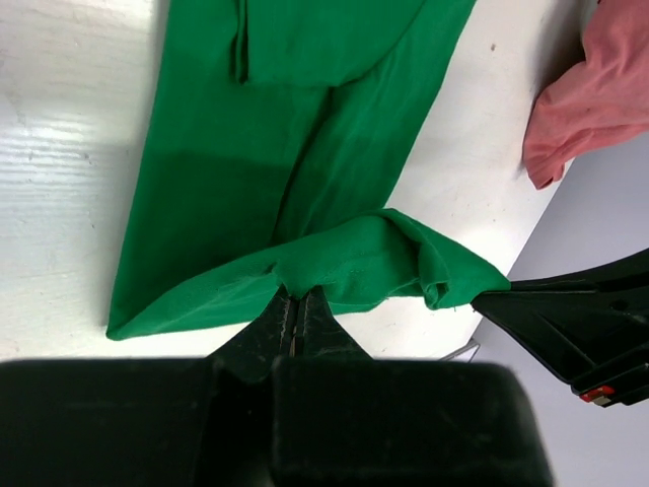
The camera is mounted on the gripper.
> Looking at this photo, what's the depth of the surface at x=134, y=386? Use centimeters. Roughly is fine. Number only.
3
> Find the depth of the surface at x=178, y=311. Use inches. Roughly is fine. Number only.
9
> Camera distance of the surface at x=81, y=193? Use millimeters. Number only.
192
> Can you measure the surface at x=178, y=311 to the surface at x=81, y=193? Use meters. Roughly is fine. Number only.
0.08
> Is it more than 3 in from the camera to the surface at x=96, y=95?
Yes.
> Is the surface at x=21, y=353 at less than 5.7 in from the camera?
No.
